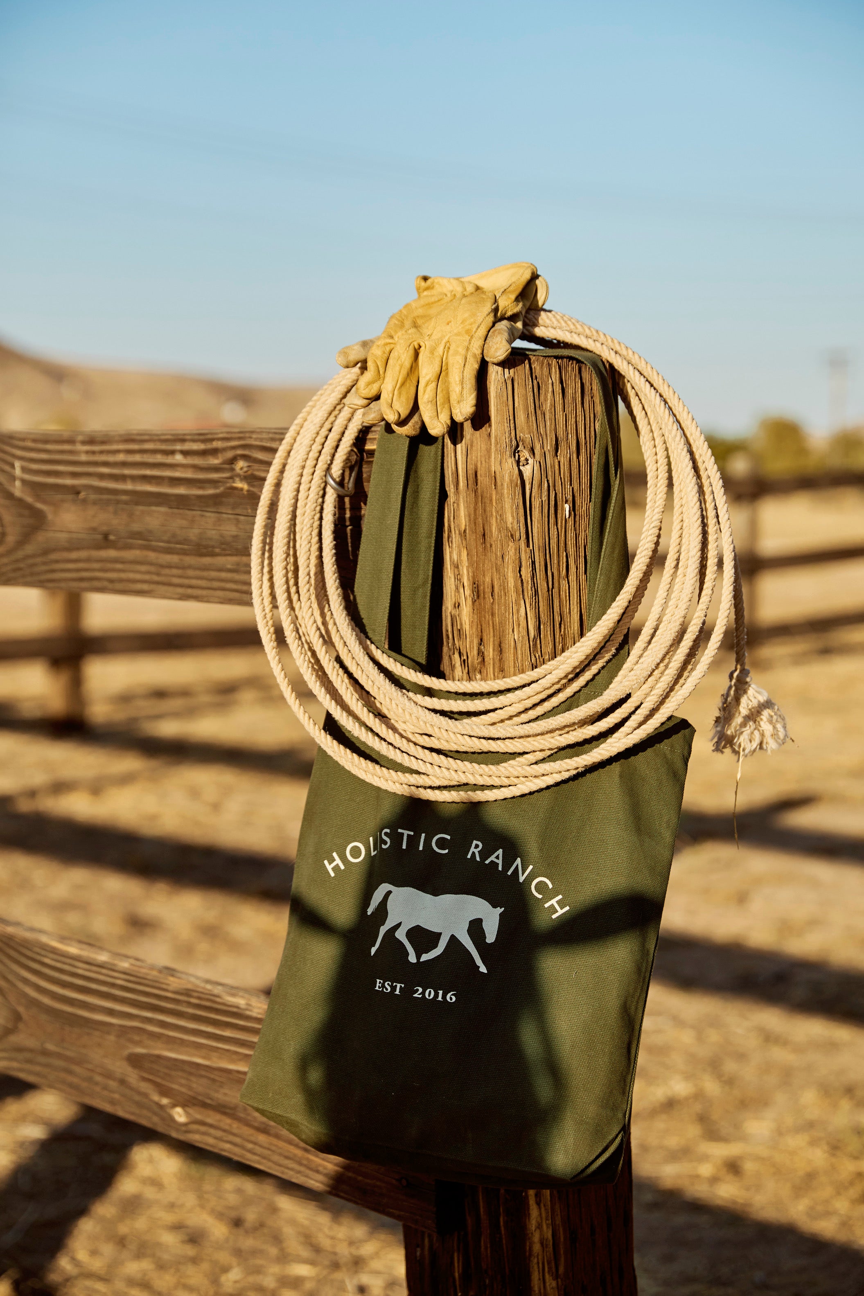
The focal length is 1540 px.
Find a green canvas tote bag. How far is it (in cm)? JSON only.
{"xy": [469, 913], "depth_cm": 118.8}
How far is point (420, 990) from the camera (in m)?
1.197
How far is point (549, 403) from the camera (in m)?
1.229
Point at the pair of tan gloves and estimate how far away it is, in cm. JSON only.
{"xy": [442, 346], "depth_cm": 123.4}
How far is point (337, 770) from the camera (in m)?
1.280
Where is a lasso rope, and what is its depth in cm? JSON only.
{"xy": [536, 688], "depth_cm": 122.5}
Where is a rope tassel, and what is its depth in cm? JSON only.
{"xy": [747, 718], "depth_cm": 127.7}
